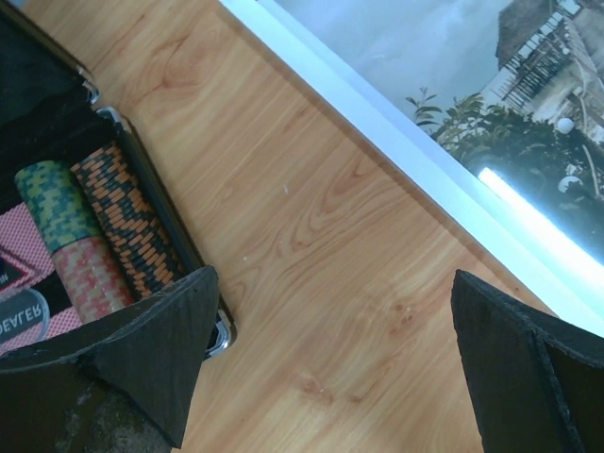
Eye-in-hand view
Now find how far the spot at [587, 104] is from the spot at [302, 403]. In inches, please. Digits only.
12.4
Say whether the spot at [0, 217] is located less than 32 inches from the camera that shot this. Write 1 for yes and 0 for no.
1
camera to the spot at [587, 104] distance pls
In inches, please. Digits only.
11.3
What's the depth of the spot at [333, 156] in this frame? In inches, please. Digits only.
12.9
